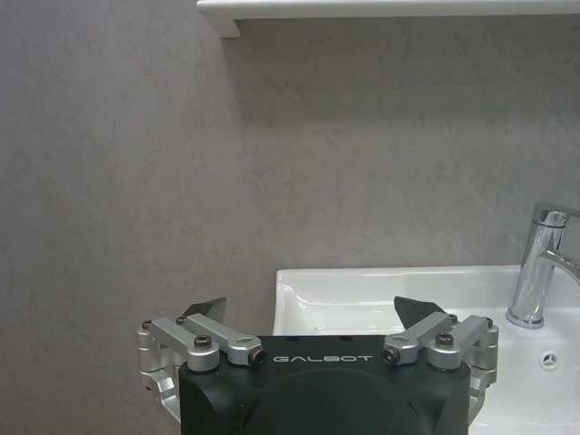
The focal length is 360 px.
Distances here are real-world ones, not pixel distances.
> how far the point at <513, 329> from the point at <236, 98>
55.4 centimetres.
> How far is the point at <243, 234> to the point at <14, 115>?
40.4 centimetres.
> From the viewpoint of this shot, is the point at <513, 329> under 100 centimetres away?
Yep.
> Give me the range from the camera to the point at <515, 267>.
60.8 centimetres.
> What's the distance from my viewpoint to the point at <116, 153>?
57.8 centimetres.
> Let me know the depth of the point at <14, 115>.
56.7 centimetres.
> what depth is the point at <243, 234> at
60.8 centimetres.
